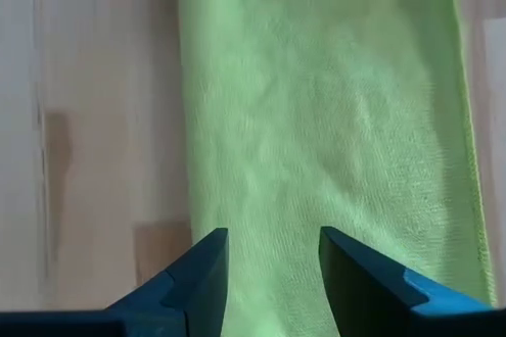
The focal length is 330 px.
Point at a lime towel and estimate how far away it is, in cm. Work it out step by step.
Location: (332, 143)
Edges: (190, 188), (475, 169)
Size in the image = √((475 − 190)² + (188 − 169)²) = 286 px
Real size ≈ 14.5 cm
Depth = focal length × real size ÷ size in the image = 330 × 14.5 ÷ 286 = 16.7 cm
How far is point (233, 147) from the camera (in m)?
0.170
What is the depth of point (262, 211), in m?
0.168
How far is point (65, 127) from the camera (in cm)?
17.3
